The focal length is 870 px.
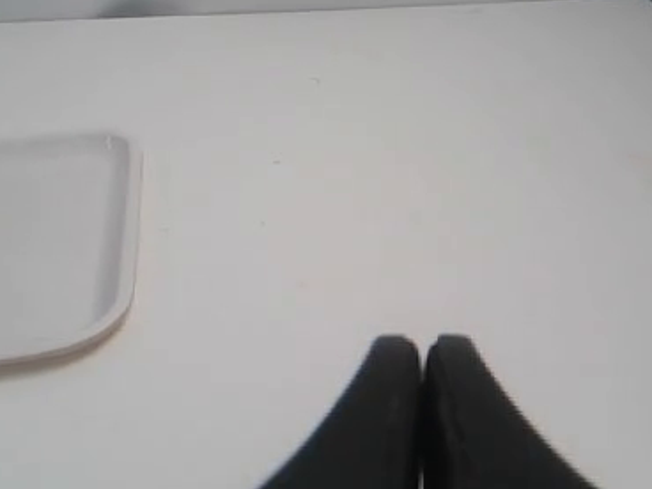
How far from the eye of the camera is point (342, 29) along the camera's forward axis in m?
0.680

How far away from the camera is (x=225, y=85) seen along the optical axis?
0.610m

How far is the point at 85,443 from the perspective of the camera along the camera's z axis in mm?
360

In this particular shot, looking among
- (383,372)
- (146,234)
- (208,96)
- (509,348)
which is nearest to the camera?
(383,372)

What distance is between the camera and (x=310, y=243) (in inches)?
17.87

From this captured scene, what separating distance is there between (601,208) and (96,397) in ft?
0.886

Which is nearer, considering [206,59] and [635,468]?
[635,468]

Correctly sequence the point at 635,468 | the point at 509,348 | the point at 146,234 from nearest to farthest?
the point at 635,468 → the point at 509,348 → the point at 146,234

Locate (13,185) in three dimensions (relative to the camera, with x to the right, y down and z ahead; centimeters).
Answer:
(-17.6, -3.4, 51.6)

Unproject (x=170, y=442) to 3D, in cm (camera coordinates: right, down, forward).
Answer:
(-6.0, 7.7, 35.6)

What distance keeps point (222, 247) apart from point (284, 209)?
4.3 cm

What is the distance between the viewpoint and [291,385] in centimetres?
37.5

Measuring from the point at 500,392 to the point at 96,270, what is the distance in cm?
37.4

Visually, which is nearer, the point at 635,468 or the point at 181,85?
the point at 635,468

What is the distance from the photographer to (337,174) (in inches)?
19.97

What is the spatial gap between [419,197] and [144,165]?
0.544 ft

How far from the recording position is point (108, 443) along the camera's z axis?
0.359 meters

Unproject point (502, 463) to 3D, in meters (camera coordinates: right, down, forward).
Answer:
(0.017, 0.020, 0.082)

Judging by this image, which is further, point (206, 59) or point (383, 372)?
point (206, 59)

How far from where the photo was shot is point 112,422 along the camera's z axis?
0.367 m

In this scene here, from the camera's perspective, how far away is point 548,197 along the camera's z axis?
473mm

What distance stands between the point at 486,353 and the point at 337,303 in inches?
2.97

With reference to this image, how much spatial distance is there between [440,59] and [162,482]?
0.389 m
